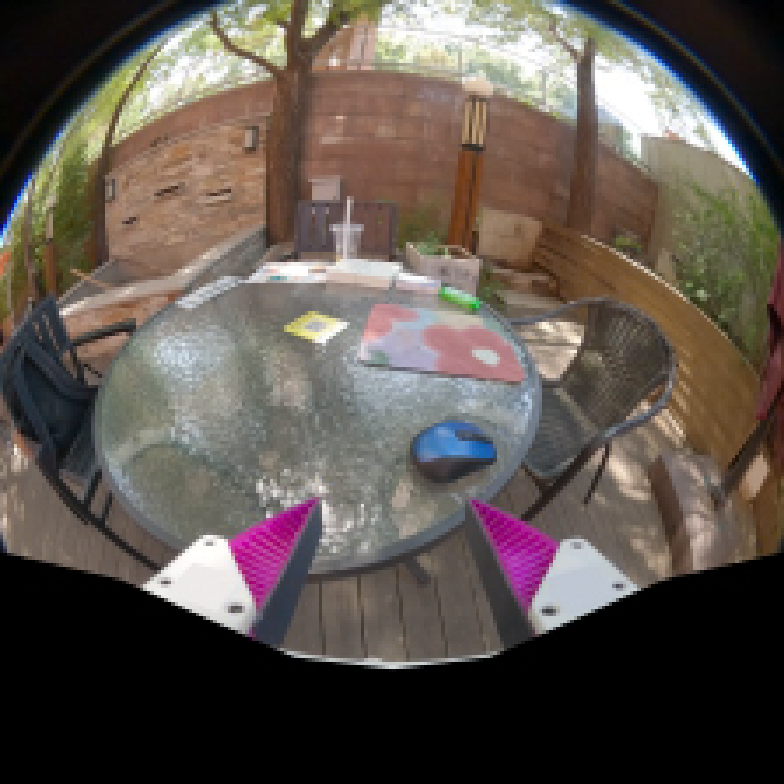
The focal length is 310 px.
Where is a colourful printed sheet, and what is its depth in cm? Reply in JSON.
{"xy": [397, 337], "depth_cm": 49.6}
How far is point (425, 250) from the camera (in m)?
1.887
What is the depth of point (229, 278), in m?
0.674
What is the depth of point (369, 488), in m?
0.282
